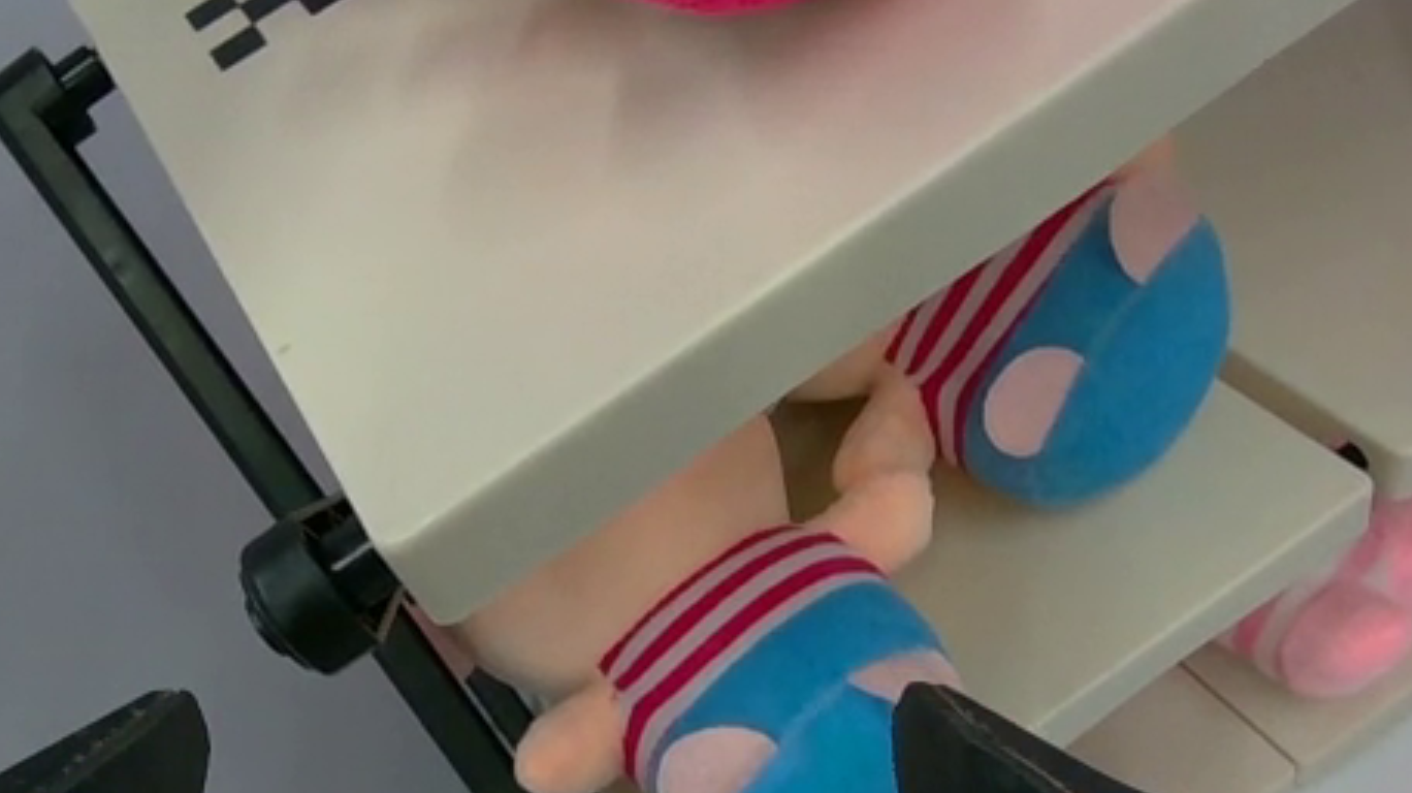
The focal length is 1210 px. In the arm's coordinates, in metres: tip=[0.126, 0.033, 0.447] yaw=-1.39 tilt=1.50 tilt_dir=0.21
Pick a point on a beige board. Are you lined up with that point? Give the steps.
Beige board: at (1348, 171)
Where the gripper would land, going straight down: (548, 721)
Error right in the picture: about 0.200 m
Error up in the picture: about 0.260 m
Picture right, in the arm's axes = (cos(yaw), sin(yaw)) = (cos(-1.39), sin(-1.39)) = (0.180, -0.984)
Picture up, in the arm's axes = (-sin(yaw), cos(yaw)) = (0.984, 0.180)
Move = error right * picture right + error up * picture up = 0.200 * (0.180, -0.984) + 0.260 * (0.984, 0.180) = (0.292, -0.150) m
New position = tip + move = (0.126, 0.033) + (0.292, -0.150) = (0.418, -0.117) m
Distance to move = sqrt(0.292^2 + (-0.150)^2) = 0.328 m
Lined up (within 0.02 m)? 0.328 >= 0.02, so no
